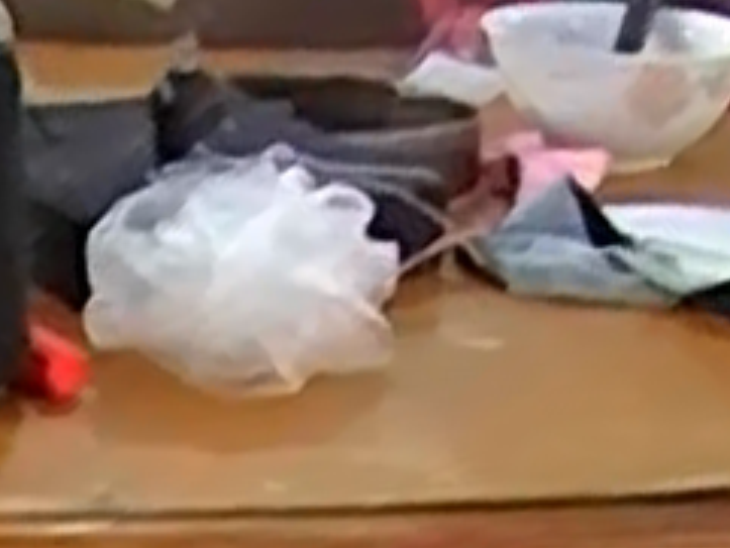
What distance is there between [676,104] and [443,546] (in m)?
0.430

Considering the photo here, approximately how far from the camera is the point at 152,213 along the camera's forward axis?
2.306 ft

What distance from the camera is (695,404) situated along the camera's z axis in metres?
0.697

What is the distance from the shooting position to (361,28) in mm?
1238

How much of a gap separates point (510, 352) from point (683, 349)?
0.190ft

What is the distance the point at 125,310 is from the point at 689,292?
225mm

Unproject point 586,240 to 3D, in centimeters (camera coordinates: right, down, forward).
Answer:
(8.2, -1.2, 82.2)

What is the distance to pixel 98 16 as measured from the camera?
48.34 inches

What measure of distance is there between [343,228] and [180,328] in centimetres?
7.4

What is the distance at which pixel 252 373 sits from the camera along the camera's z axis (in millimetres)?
666

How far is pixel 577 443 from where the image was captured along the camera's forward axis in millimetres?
672

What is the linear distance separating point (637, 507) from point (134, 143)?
311mm

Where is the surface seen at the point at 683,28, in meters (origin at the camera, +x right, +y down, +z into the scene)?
(0.151, -0.116, 1.053)

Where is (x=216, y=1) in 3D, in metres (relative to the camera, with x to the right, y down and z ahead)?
(-0.087, -0.160, 1.299)

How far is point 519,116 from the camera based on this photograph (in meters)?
0.996

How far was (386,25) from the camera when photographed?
1.228 meters

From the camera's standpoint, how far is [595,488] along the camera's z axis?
643 millimetres

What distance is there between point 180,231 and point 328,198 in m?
0.053
